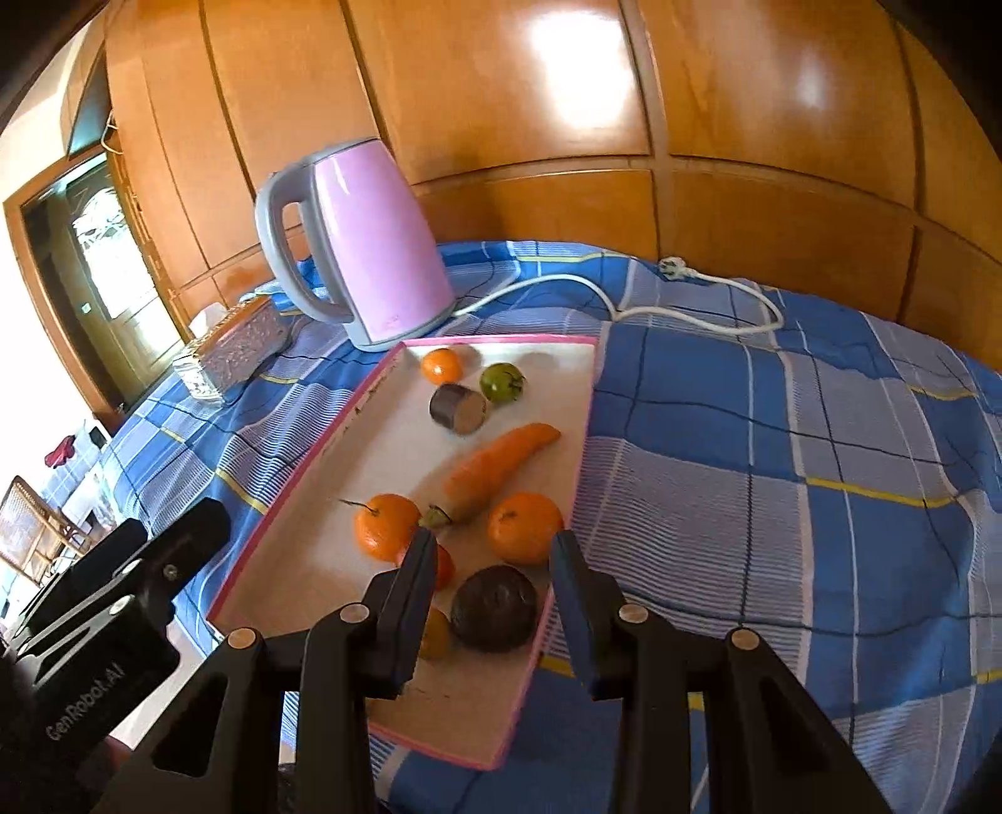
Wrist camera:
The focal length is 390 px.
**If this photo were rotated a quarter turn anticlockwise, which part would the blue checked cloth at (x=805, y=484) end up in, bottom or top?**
top

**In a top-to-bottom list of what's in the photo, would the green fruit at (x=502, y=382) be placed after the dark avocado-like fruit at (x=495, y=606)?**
no

